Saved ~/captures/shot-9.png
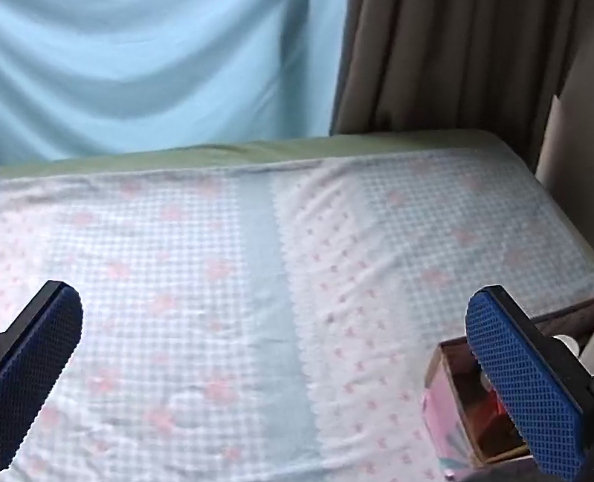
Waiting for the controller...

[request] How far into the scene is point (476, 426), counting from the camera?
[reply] Roughly 55.1cm.
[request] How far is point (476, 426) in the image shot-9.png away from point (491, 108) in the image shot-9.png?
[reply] Roughly 84.7cm.
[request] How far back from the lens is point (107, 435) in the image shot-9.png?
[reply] Roughly 54.1cm.
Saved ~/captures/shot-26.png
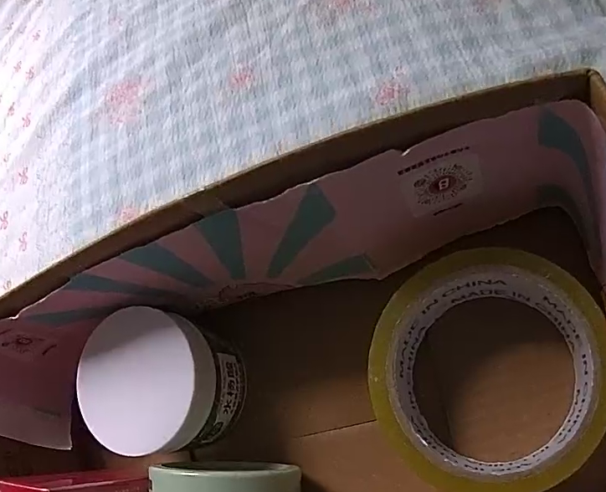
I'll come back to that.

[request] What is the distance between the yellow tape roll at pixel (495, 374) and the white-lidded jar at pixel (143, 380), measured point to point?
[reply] Roughly 15.6cm.
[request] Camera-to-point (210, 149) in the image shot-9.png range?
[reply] Roughly 98.1cm.
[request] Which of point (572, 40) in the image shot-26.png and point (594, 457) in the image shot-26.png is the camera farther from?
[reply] Point (572, 40) in the image shot-26.png.
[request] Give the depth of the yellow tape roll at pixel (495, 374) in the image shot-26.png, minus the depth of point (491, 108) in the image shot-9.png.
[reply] -88.1cm.
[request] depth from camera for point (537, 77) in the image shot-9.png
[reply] Roughly 97.1cm.
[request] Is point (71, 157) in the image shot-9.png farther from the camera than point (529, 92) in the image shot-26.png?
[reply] Yes.
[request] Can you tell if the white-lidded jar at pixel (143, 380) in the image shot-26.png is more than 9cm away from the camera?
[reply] Yes.
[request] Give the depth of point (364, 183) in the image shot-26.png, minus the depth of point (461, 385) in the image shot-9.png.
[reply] -42.5cm.
